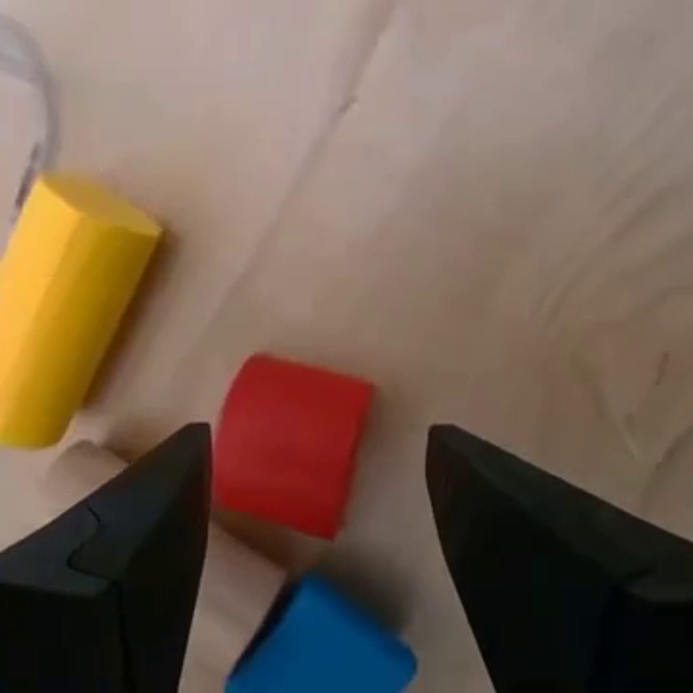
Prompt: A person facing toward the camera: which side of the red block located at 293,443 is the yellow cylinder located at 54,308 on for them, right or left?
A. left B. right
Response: B

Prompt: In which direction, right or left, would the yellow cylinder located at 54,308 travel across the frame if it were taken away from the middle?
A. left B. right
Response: A

